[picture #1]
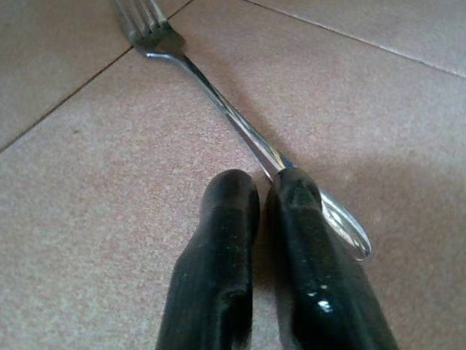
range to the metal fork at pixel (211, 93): 14 cm
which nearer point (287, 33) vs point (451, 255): Point (451, 255)
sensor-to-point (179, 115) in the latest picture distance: 13 cm
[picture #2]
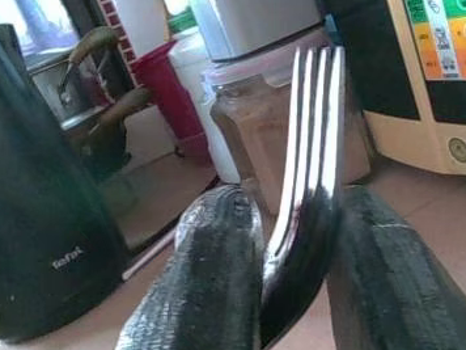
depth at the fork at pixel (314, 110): 9 cm
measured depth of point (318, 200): 9 cm
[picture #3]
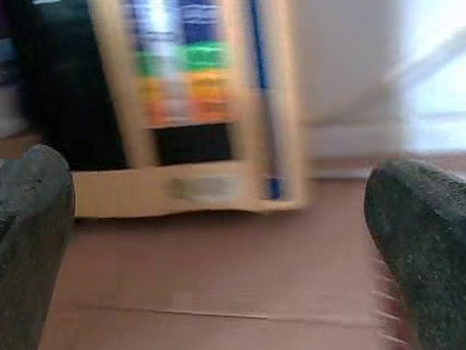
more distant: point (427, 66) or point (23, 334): Point (427, 66)
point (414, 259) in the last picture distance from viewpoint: 9 cm
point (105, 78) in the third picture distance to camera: 36 cm
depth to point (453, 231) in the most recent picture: 8 cm
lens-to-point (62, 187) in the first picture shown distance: 11 cm
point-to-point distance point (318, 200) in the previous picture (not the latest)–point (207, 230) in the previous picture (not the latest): 2 cm
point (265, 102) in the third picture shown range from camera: 35 cm
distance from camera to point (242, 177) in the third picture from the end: 10 cm
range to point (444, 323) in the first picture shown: 9 cm
